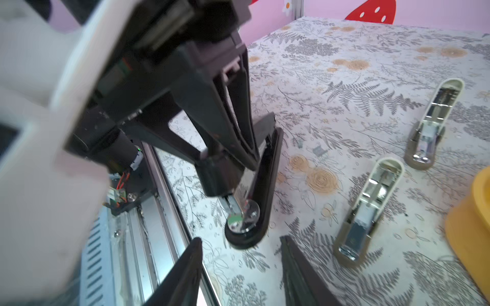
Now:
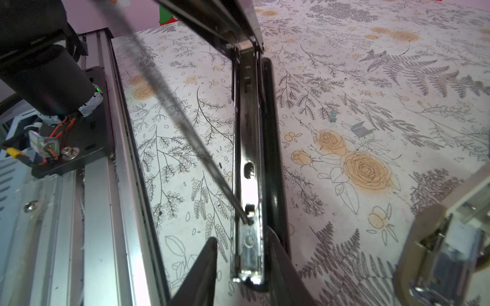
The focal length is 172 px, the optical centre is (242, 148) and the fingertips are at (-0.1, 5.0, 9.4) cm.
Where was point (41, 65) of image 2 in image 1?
[110, 144]
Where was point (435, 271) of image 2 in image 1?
[349, 235]
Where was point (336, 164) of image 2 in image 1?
[302, 178]
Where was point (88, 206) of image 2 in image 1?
[148, 229]
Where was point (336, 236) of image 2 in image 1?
[301, 225]
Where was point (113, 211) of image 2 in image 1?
[164, 230]
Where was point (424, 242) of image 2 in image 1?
[347, 220]
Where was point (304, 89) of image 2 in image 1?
[281, 124]
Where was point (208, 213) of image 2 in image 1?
[222, 222]
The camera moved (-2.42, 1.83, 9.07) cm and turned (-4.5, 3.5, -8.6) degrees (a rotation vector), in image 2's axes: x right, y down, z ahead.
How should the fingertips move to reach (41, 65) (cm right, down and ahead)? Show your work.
Same point in image 1: (110, 144)
Lens distortion: small
With the camera's turn undone = (110, 144) rotated by (4.5, -3.5, 8.6) degrees = (94, 108)
Shift in x = 94 - 41 = 53 px
Pixels from centre = 94 - 242 = -148 px
Depth = (focal length × move right - pixels from centre × move ahead) / shift = (172 × (-2.42) - (-148) × 9.07) / 53 = (-416.24 - (-1342.36)) / 53 = 926.12 / 53 = 17.5 cm
Right of the camera ≈ -20.5 cm
Down from the camera ≈ -7.9 cm
From the fingertips = (right, down, depth) - fingertips = (-20.5, -7.9, 17.5) - (-0.1, 5.0, 9.4) = (-20.4, -12.9, 8.1) cm
Would the fingertips close on that exact spot? no
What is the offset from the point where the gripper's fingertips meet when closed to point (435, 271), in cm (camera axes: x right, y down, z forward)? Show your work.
Same point in image 1: (349, 235)
Lens distortion: small
With the camera's turn undone = (349, 235) rotated by (4.5, -3.5, 8.6) degrees = (319, 229)
Shift in x = 319 - 435 = -116 px
Pixels from centre = 319 - 242 = 77 px
Depth = (focal length × move right - pixels from centre × move ahead) / shift = (172 × (-2.42) - 77 × 9.07) / (-116) = (-416.24 - 698.39) / (-116) = -1114.63 / (-116) = 9.6 cm
Right of the camera ≈ 10.8 cm
Down from the camera ≈ 6.4 cm
From the fingertips = (right, down, depth) - fingertips = (10.8, 6.4, 9.6) - (-0.1, 5.0, 9.4) = (10.9, 1.4, 0.2) cm
Would the fingertips close on that exact spot? no
